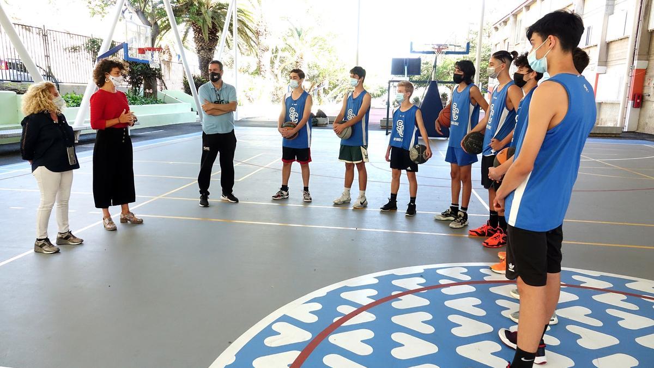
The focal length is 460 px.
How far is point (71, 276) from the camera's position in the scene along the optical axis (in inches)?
146

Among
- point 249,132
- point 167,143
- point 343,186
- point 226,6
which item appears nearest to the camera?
point 343,186

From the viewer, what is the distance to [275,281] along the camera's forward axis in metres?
3.71

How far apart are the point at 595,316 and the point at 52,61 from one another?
1792cm

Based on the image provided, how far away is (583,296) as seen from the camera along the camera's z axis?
3.47 metres

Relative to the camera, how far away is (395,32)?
31.9 m

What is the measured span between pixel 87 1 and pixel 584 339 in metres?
25.1

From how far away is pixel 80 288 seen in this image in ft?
11.5

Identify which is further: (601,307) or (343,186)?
(343,186)

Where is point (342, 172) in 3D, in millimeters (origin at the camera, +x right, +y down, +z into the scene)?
(300, -221, 8820)

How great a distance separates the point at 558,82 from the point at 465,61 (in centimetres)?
328

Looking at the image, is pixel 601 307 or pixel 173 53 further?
pixel 173 53

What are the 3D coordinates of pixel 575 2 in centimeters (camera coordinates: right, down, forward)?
(1298, -946, 2386)

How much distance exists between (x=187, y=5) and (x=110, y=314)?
68.3ft

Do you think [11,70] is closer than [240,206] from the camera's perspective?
No

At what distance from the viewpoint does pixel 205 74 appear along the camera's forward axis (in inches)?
892

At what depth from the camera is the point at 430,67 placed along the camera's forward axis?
36000mm

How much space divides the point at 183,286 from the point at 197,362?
111cm

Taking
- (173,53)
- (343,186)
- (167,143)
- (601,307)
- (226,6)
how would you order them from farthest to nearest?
(173,53), (226,6), (167,143), (343,186), (601,307)

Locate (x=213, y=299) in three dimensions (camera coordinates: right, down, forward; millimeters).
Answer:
(-833, 847, 3348)

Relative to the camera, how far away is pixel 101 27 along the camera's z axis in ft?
93.2

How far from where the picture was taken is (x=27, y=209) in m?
5.67

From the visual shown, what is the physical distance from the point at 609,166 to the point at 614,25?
45.1ft
